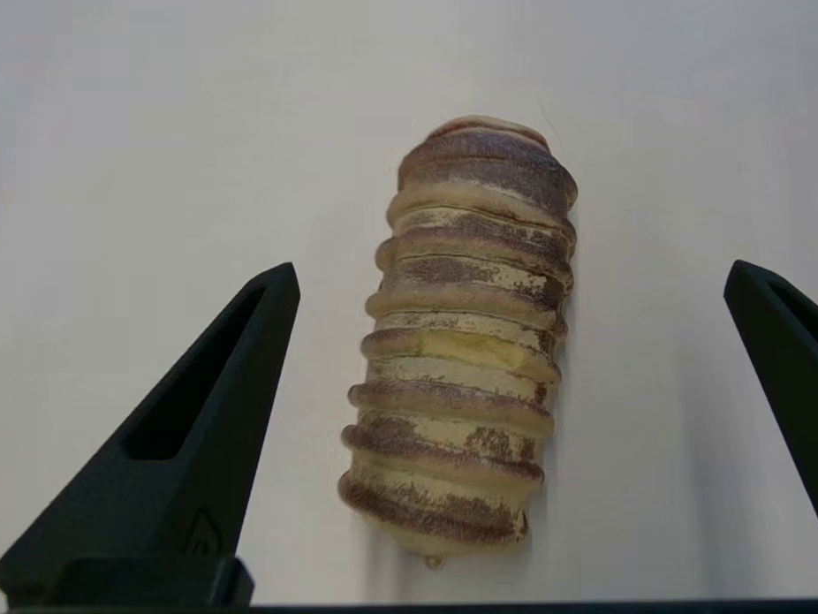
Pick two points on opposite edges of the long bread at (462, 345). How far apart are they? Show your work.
Actual size ≈ 14.4 cm
Opposite edges: (424, 559), (503, 121)
Size in the image = sqrt((503 - 424)^2 + (559 - 121)^2) = 445 px
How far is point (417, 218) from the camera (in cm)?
18.4
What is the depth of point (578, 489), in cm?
19.4
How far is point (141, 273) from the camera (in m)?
0.224
